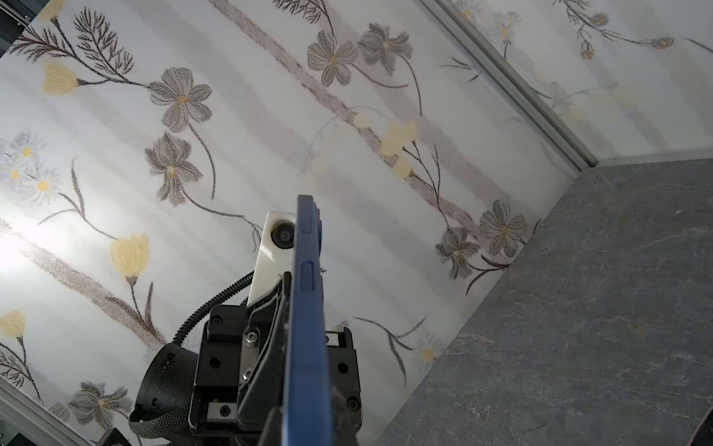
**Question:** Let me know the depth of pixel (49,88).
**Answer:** 23.7in

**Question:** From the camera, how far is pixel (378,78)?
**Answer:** 29.7in

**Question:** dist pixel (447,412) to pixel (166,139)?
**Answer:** 26.1in

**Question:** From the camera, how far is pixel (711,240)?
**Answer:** 21.0in

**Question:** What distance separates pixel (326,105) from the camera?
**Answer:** 28.9in

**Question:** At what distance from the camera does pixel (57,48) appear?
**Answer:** 23.6in

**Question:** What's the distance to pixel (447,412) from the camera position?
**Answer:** 26.4in

